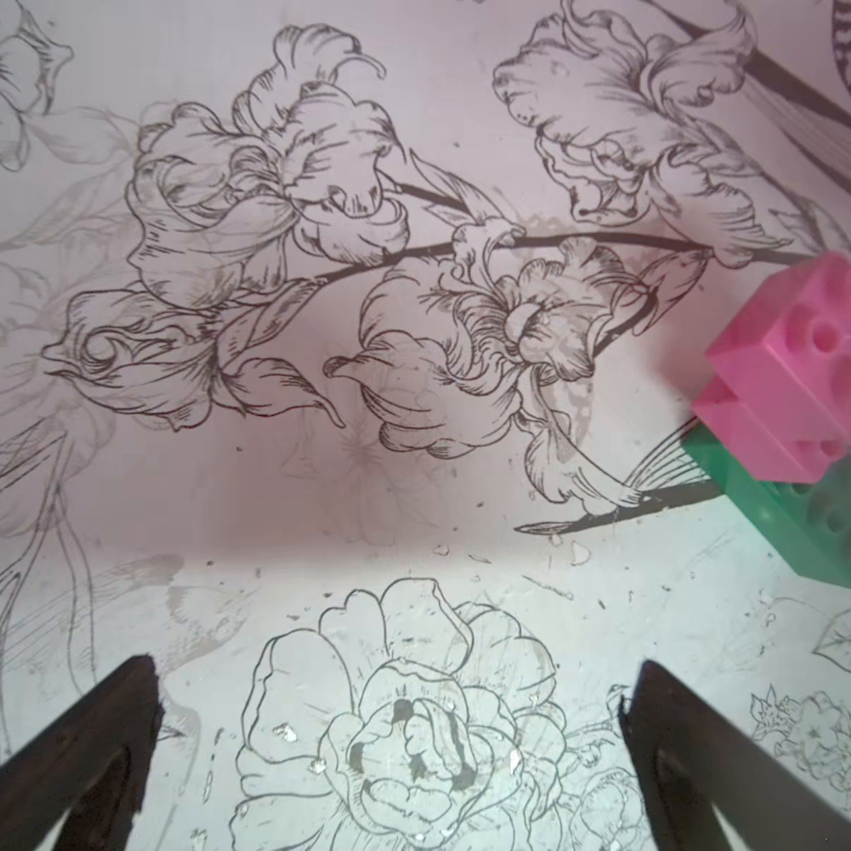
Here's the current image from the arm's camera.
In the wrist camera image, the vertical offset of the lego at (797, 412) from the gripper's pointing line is 3.5 cm up.
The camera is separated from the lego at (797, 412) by 12.0 cm.
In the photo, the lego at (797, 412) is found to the right of the gripper.
